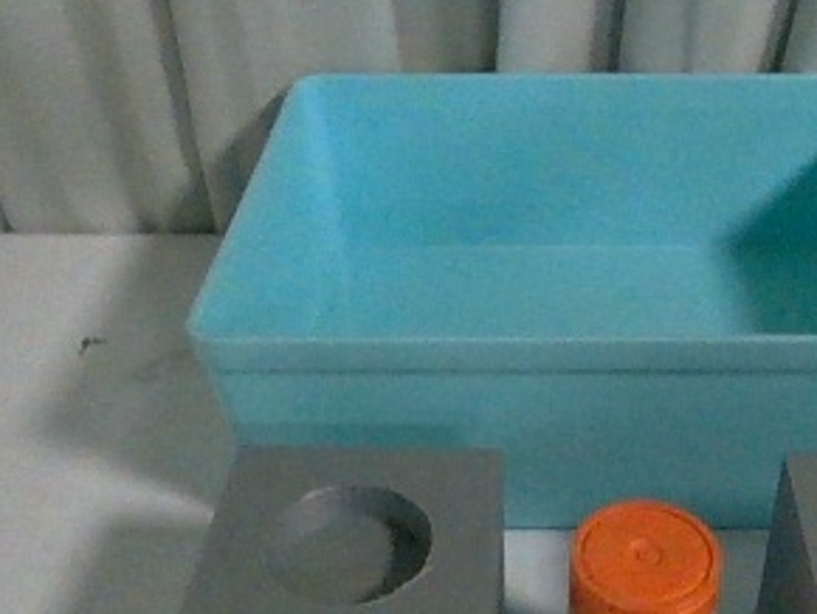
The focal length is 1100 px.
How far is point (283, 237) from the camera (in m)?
0.566
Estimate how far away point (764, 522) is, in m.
0.390
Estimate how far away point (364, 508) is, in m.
0.363
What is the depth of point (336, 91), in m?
0.581
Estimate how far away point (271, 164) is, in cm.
57.0
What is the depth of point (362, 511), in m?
0.362
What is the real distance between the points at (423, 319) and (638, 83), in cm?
16.8
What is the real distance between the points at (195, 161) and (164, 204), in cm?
4.0
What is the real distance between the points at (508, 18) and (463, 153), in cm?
7.3
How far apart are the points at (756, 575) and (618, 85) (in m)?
0.310
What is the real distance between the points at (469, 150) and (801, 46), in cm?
18.0
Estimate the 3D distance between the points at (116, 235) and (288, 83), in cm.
14.9
